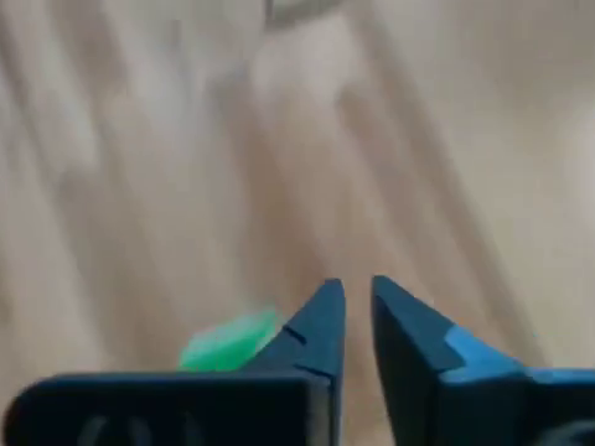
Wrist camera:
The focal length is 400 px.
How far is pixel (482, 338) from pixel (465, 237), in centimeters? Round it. About 8 centimeters apart.
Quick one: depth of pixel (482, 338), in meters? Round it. Around 0.29 meters.
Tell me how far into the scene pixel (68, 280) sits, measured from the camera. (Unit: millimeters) I'd say 288 millimeters.
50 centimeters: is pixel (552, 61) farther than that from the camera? No
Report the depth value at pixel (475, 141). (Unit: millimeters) 309 millimeters from the camera.
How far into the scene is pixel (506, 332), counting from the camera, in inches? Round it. About 11 inches.
